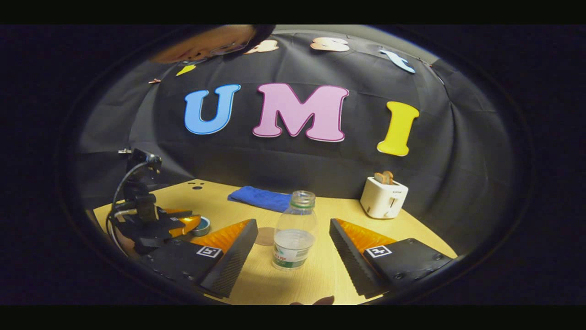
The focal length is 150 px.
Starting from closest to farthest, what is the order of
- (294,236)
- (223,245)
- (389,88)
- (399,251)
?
(399,251)
(223,245)
(294,236)
(389,88)

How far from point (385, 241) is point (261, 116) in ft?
2.390

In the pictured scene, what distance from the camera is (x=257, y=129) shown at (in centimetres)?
68.7

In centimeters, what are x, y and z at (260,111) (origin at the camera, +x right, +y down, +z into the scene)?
(-14.0, -37.2, 65.4)

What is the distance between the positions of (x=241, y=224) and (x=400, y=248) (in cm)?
13.4

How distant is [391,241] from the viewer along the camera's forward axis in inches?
3.32

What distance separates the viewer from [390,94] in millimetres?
523

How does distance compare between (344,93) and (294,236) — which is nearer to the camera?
(294,236)

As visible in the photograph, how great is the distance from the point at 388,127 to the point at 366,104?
169 mm

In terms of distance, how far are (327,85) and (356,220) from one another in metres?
0.683

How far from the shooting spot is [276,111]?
0.644m

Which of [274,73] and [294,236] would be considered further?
[274,73]

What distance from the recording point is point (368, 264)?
0.064m

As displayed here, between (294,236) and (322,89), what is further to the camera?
(322,89)

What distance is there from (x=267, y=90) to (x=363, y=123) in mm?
497

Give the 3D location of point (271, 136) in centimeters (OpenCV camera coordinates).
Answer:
(-8.6, -23.2, 69.4)

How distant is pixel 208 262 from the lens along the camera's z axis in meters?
0.061

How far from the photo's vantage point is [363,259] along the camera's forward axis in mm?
70

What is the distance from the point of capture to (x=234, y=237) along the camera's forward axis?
0.345 feet

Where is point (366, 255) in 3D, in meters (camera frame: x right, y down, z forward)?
(0.047, 0.053, 0.073)

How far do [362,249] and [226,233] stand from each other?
0.107 meters

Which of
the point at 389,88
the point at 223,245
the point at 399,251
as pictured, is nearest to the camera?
the point at 399,251

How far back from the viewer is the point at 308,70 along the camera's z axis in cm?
54.4
